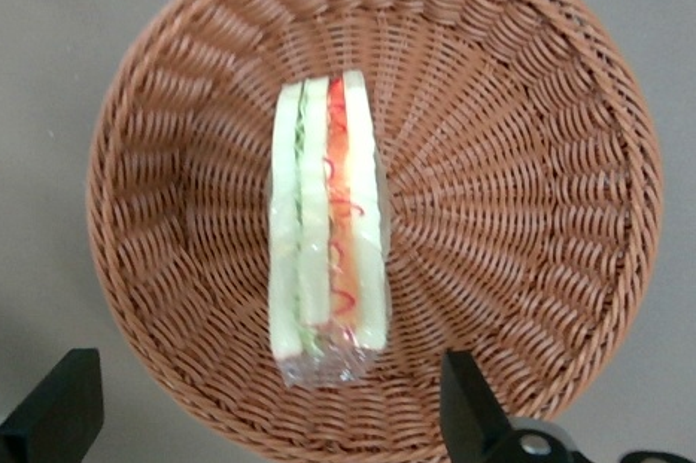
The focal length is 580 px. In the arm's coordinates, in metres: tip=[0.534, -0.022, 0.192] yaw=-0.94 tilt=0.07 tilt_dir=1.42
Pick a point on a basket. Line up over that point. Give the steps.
Basket: at (517, 148)
Spot straight below the gripper: (297, 278)
Offset right in the image ≈ 0.118 m
Offset up in the image ≈ 0.046 m
Image right, in the arm's axes = (cos(yaw), sin(yaw)) = (cos(-0.94), sin(-0.94)) = (0.590, -0.808)
Image up, in the arm's axes = (-sin(yaw), cos(yaw)) = (0.808, 0.590)
Move = offset right · image right + offset up · image up = 0.118 · (0.590, -0.808) + 0.046 · (0.808, 0.590) = (0.107, -0.068) m
Goal = tip + move = (0.534, -0.022) + (0.107, -0.068) = (0.641, -0.090) m
Length of the move = √(0.107² + (-0.068)²) = 0.127 m
Lined up to begin with (within 0.02 m)? 0.127 ≥ 0.02, so no
